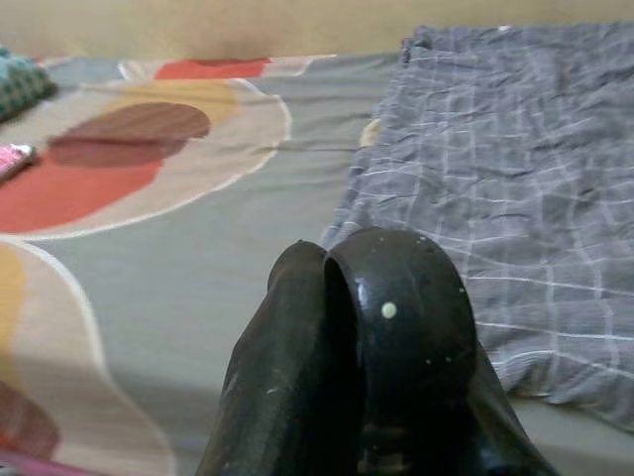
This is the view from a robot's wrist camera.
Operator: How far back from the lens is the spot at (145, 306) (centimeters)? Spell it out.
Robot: forty-one centimetres
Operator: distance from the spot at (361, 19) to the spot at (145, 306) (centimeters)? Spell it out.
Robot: seventy-seven centimetres
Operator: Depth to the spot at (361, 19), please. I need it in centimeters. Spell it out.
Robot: eighty-nine centimetres
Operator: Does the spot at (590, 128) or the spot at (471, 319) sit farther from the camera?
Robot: the spot at (590, 128)
